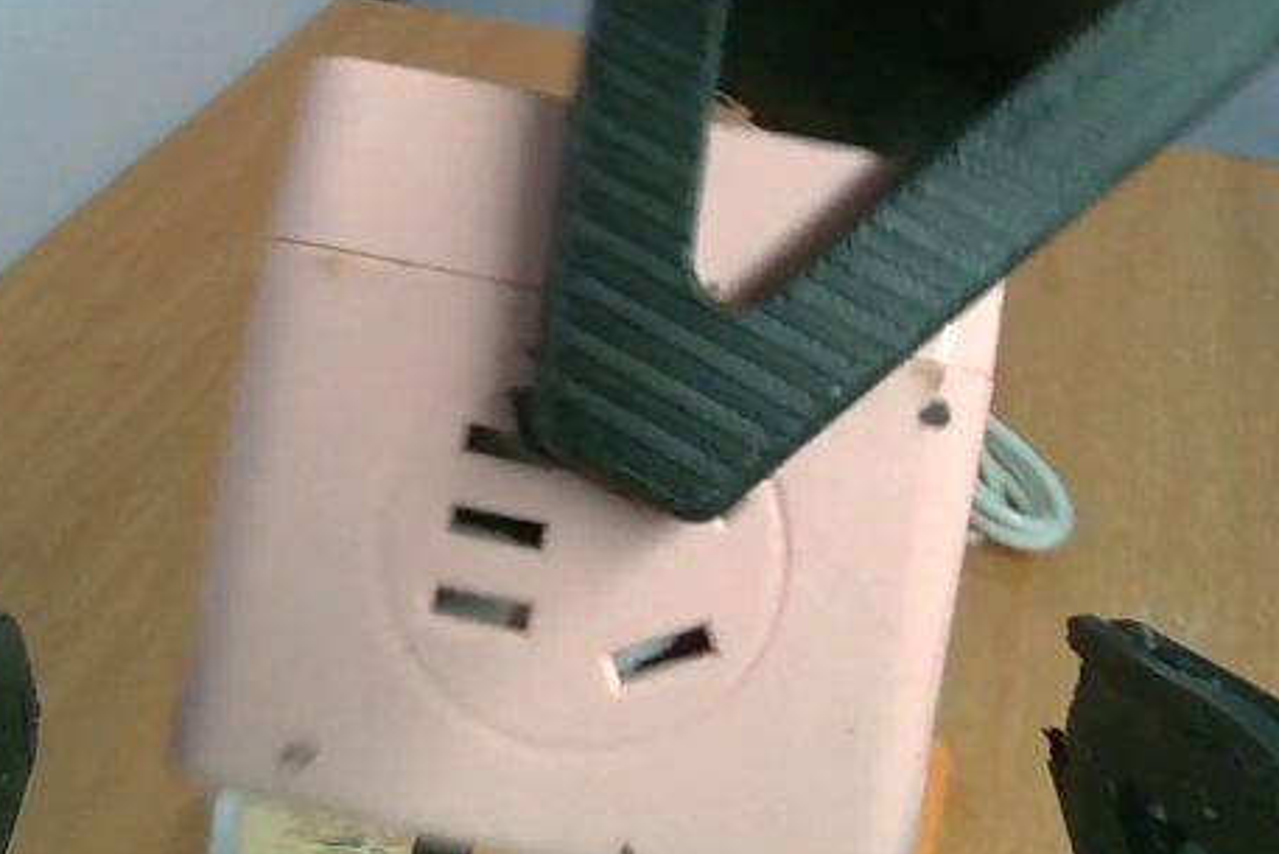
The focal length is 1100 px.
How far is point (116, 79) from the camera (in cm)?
69.2
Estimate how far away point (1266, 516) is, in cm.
46.4
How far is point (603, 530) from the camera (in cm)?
8.0
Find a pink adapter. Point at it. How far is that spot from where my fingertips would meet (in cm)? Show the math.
Where the fingertips would meet: at (538, 679), depth ≈ 9.5 cm
Pink adapter: at (463, 648), depth ≈ 8.1 cm
Ahead = object depth - fingertip depth = 8.1 - 9.5 = -1.4 cm
Right of the fingertips ≈ -0.6 cm
Down from the fingertips ≈ -0.8 cm
Straight-line distance = √(ahead² + right² + down²) = √((-1.4)² + (-0.6)² + (-0.8)²) = 1.7 cm
